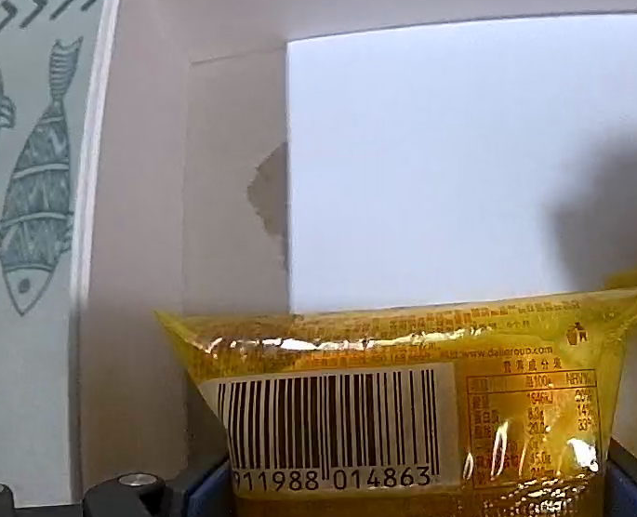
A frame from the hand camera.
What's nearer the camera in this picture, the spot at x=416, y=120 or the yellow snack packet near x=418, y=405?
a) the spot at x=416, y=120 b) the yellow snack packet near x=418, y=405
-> b
